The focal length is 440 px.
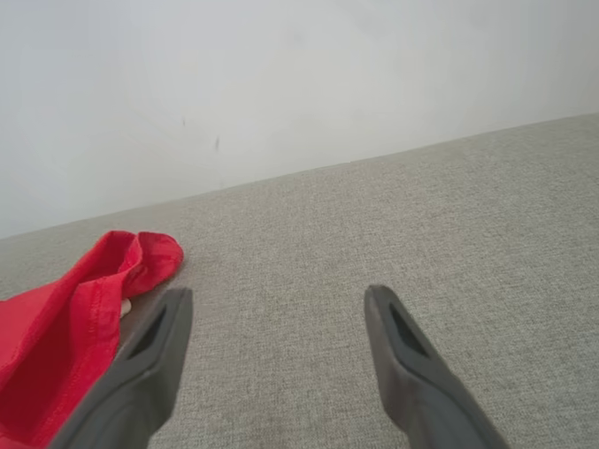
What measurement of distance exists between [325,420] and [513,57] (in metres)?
0.47

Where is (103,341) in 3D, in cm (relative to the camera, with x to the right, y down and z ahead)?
(-9.9, 5.9, 21.4)

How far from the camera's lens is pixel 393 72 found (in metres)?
0.49

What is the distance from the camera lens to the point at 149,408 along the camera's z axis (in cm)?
7.8

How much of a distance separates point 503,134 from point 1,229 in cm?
61.6

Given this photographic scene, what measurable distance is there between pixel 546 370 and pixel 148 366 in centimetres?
15.8

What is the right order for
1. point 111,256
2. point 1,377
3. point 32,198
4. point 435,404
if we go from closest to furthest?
point 435,404
point 1,377
point 111,256
point 32,198

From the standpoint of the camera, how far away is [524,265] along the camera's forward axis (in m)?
0.22

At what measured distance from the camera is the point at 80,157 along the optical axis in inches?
20.92

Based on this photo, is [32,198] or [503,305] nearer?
[503,305]

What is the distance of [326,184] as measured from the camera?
0.36 metres

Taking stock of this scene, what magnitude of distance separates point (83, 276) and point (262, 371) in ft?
0.36

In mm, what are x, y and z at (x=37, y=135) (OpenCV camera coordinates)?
(-314, -107, 518)

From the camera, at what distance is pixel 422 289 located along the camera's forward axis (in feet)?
0.72

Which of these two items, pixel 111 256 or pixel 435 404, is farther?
pixel 111 256

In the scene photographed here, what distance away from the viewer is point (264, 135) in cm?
52.5

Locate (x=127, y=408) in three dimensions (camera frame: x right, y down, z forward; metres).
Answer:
(-0.029, 0.031, 0.071)

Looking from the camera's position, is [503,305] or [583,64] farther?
[583,64]

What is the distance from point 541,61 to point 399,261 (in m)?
0.38

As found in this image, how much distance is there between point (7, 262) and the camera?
0.34 metres

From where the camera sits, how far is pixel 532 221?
0.25m

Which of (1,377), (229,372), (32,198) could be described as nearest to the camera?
(1,377)

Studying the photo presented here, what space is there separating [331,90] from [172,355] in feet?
1.50
